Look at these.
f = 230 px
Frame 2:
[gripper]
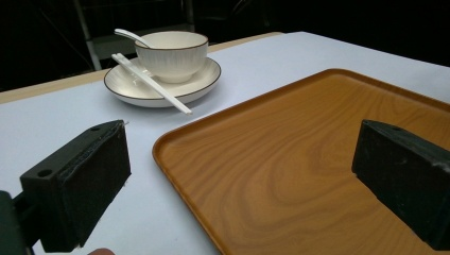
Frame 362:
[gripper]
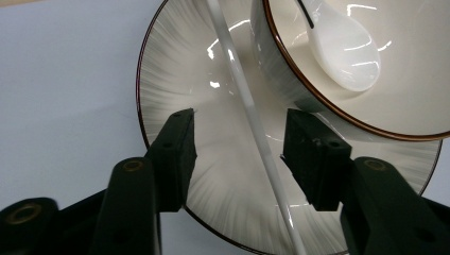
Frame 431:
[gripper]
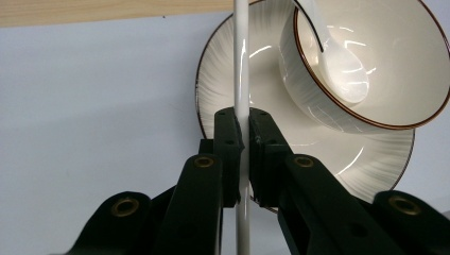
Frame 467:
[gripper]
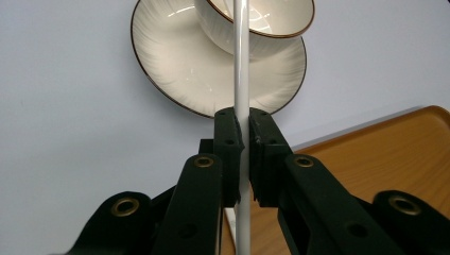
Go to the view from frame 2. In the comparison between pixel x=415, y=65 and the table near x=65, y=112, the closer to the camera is the table near x=65, y=112.
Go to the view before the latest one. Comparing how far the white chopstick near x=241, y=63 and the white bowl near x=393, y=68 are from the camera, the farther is the white bowl.
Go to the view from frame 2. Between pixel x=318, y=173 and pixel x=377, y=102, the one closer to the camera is pixel x=318, y=173.
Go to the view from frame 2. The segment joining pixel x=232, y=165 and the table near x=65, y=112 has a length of 0.259 metres.
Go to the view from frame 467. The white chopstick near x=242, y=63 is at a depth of 0.097 metres.
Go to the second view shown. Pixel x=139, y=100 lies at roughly 0.116 metres from the camera.
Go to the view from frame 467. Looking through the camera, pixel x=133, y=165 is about 0.197 metres away.
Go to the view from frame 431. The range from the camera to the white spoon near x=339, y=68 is 0.179 metres.
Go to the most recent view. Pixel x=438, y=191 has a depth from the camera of 0.276 metres.
